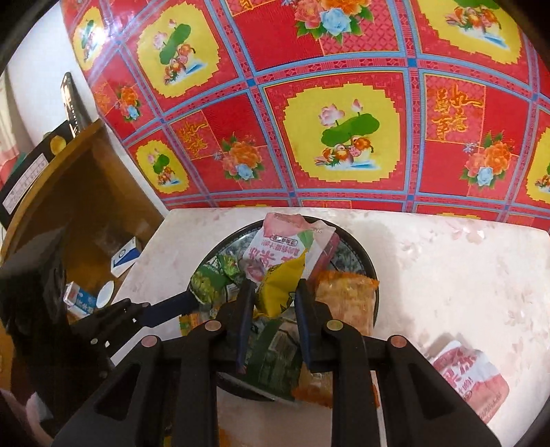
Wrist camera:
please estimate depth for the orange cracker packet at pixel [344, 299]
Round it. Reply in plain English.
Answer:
Somewhere near 5 inches.
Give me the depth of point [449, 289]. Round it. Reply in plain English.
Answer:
Estimated at 5 inches.
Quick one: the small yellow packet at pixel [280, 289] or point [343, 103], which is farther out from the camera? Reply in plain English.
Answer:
Point [343, 103] sits farther back.
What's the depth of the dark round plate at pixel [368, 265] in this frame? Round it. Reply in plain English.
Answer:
Looks like 6 inches.
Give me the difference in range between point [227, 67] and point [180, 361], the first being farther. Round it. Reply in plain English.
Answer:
4 inches more distance.
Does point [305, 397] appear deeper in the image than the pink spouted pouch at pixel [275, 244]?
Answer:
No.
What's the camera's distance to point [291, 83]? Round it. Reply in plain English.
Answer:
Maybe 6 inches.
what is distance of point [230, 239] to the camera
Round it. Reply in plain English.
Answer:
Its depth is about 9 inches.
